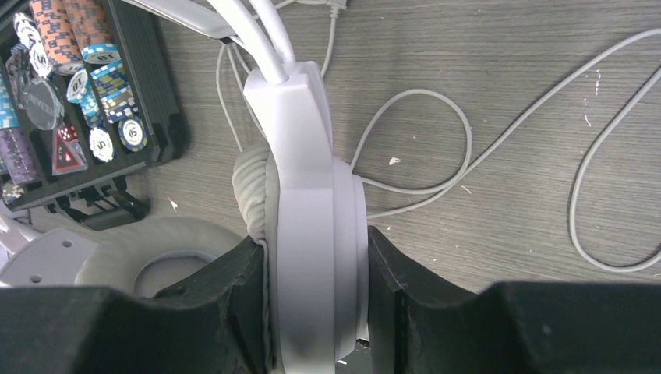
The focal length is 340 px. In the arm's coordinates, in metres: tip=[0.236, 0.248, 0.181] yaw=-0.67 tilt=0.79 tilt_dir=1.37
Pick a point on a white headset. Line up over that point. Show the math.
White headset: at (304, 117)
Going straight down, the gripper lands at: (401, 179)
Offset right in the picture ≈ 0.014 m, ignoring height (the point only appears left of the landing spot because of the viewpoint)
Offset up in the picture ≈ 0.049 m
Picture right, in the arm's axes = (cos(yaw), sin(yaw)) = (cos(-0.67), sin(-0.67)) = (0.784, -0.621)
Picture up, in the arm's axes = (-sin(yaw), cos(yaw)) = (0.621, 0.784)
Move = offset right * picture right + offset up * picture up = 0.014 * (0.784, -0.621) + 0.049 * (0.621, 0.784) = (0.041, 0.030) m
New position = tip + move = (0.236, 0.248) + (0.041, 0.030) = (0.277, 0.278) m
Distance to move = sqrt(0.041^2 + 0.030^2) = 0.051 m
Lined up before moving (within 0.02 m)? 0.051 >= 0.02, so no
